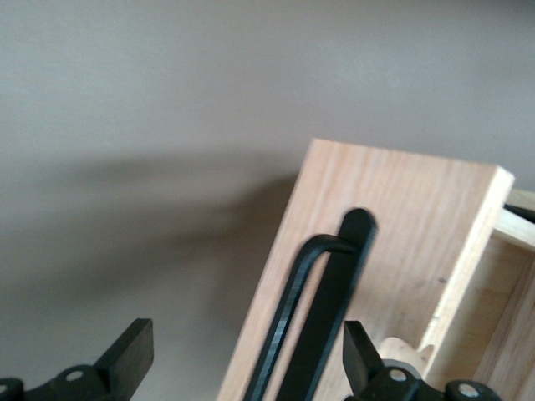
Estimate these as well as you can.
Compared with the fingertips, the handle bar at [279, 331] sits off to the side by 17 millimetres to the right.
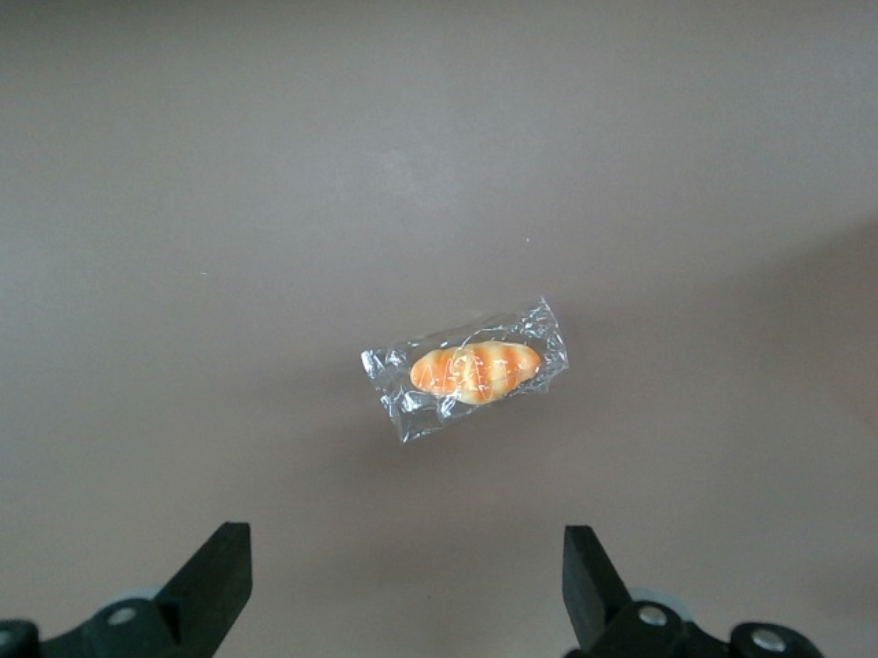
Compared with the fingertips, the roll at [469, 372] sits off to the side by 41 millimetres to the right.
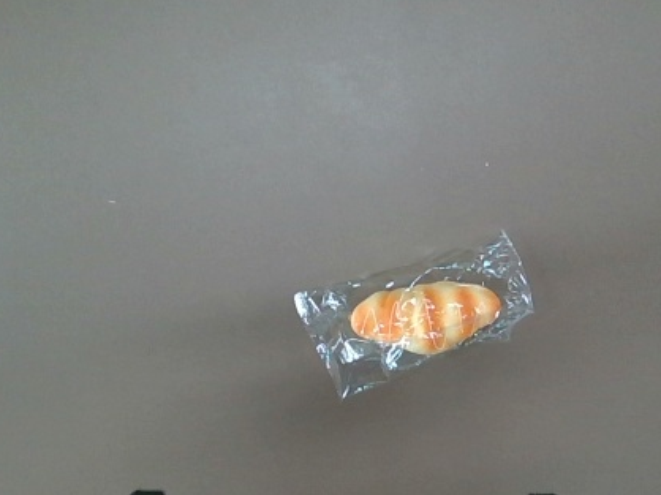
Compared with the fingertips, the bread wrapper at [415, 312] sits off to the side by 38 millimetres to the right.
